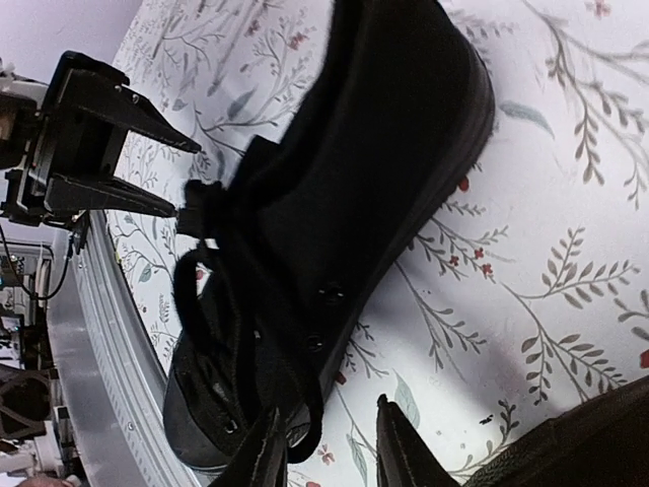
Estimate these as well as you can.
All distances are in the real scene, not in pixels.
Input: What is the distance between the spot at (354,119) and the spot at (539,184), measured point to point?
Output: 73 mm
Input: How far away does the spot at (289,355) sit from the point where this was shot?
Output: 112 mm
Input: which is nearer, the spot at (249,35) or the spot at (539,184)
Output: The spot at (539,184)
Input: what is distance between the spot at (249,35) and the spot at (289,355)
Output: 226 mm
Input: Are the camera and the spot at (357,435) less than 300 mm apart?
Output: Yes
